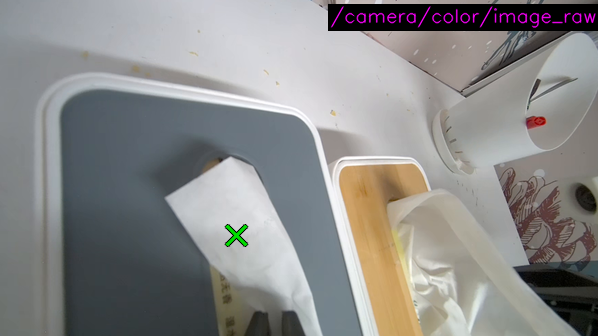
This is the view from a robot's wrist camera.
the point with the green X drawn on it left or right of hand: Left
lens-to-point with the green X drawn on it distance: 0.096 m
